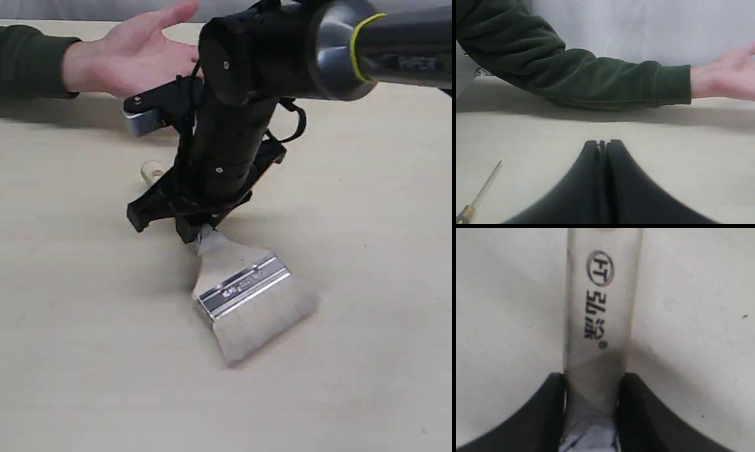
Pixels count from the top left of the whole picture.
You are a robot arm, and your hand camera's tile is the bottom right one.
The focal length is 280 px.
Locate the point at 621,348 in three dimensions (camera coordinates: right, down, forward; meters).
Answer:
(0.006, 0.003, 0.103)

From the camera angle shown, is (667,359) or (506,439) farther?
(667,359)

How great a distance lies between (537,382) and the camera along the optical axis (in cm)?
14.4

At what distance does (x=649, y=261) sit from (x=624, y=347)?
0.049m

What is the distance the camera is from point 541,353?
0.458ft

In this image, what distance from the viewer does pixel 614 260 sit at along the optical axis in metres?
0.090

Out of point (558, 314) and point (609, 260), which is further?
point (558, 314)

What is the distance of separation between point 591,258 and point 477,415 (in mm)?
111

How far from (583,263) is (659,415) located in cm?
5.3

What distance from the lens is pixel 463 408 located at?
0.149 metres

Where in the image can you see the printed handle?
[600, 305]

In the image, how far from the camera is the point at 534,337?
0.455ft

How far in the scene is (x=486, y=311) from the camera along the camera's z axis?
13.8cm

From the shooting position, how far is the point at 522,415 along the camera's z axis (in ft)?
0.262

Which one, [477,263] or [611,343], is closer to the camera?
[611,343]

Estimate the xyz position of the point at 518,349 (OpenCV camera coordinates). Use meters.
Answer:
(-0.045, 0.005, 0.141)

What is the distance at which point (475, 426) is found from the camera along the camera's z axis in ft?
0.494
